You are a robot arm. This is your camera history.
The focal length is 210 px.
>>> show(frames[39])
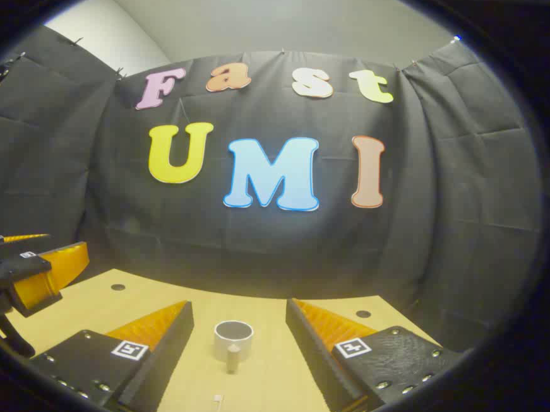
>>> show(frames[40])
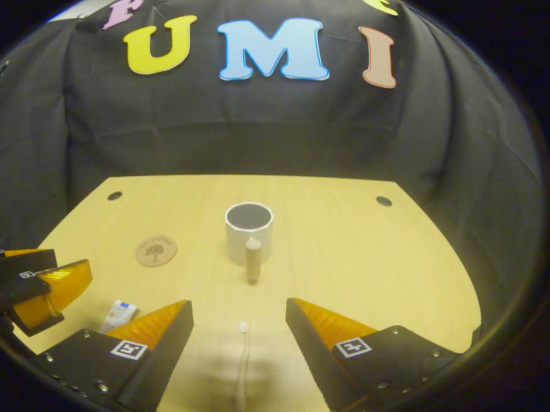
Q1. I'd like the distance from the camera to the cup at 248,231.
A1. Approximately 0.290 m.

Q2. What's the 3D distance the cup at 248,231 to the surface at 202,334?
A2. Approximately 0.189 m.

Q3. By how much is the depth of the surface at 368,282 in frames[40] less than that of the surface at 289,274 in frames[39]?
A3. 0.389 m.

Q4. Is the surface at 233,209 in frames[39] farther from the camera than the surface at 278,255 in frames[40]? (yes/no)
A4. Yes.

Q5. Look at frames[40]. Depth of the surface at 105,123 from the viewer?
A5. Approximately 0.528 m.

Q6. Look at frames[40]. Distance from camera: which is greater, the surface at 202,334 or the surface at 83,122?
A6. The surface at 83,122.

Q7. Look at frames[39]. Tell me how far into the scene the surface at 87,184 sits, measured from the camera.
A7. Approximately 0.721 m.

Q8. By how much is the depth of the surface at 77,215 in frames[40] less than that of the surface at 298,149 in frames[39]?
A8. 0.363 m.

